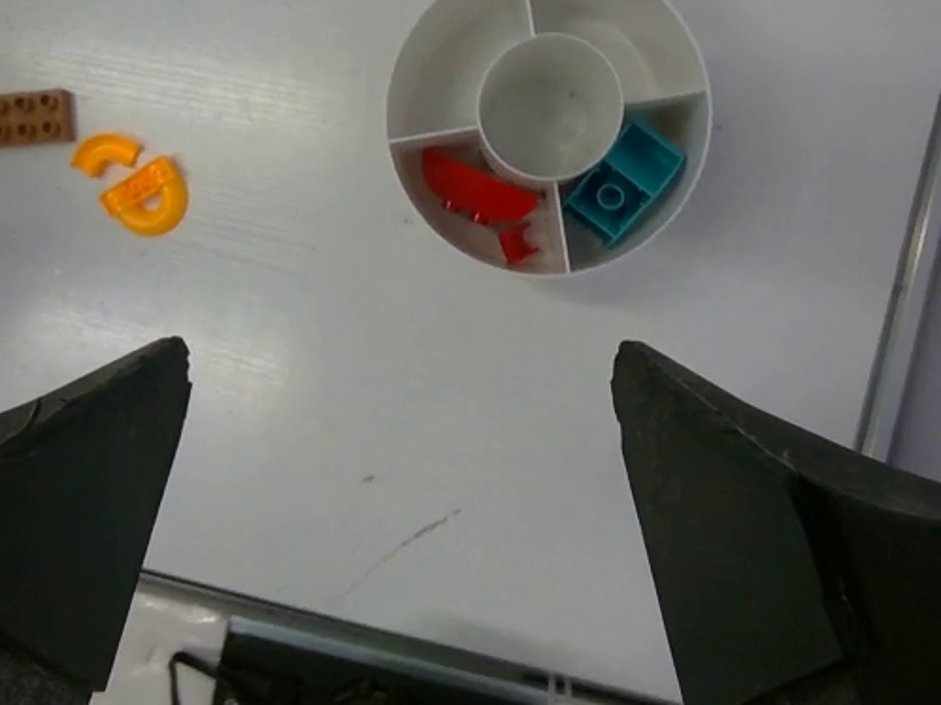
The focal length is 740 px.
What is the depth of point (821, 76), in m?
0.415
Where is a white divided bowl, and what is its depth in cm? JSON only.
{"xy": [598, 4], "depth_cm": 37.4}
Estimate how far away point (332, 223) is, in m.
0.444
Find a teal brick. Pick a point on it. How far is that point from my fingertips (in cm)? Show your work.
Where the fingertips would meet: at (397, 355), depth ≈ 14.9 cm
Teal brick: at (627, 183), depth ≈ 36.0 cm
Ahead = object depth - fingertip depth = 36.0 - 14.9 = 21.1 cm
Right of the fingertips ≈ 10.4 cm
Down from the fingertips ≈ -5.7 cm
Distance = √(ahead² + right² + down²) = √(21.1² + 10.4² + (-5.7)²) = 24.2 cm
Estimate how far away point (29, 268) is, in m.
0.462
